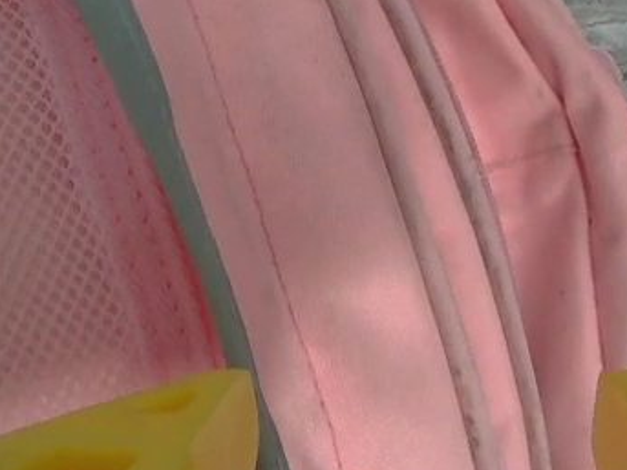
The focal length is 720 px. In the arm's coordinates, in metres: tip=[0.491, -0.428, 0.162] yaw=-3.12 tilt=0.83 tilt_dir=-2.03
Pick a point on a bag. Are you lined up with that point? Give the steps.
Bag: pixel (189, 94)
Where the gripper would land if lowered vertically: (331, 391)
Error right in the picture ≈ -0.028 m
Error up in the picture ≈ 0.049 m
Picture right, in the arm's axes = (cos(yaw), sin(yaw)) = (cos(-3.12), sin(-3.12)) = (-1.000, -0.022)
Picture up, in the arm's axes = (-sin(yaw), cos(yaw)) = (0.022, -1.000)
Move = error right × picture right + error up × picture up = -0.028 × (-1.000, -0.022) + 0.049 × (0.022, -1.000) = (0.029, -0.048) m
New position = tip + move = (0.491, -0.428) + (0.029, -0.048) = (0.520, -0.476) m
Distance to move = √(0.029² + (-0.048)²) = 0.056 m
Lined up (within 0.02 m)? 0.056 ≥ 0.02, so no
